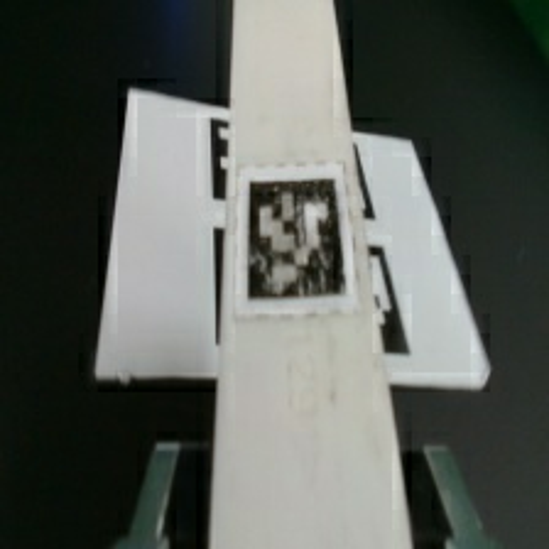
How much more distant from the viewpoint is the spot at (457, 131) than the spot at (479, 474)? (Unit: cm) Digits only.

14.1

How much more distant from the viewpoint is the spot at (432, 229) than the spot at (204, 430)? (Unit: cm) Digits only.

10.1

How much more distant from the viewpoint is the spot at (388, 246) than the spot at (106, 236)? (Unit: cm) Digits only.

5.1

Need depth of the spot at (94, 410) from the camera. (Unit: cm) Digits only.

16.0

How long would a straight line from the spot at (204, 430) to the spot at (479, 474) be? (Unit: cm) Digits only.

13.6

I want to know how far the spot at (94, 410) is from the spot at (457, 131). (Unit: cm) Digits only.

30.6

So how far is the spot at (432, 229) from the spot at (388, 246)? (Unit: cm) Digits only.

4.1

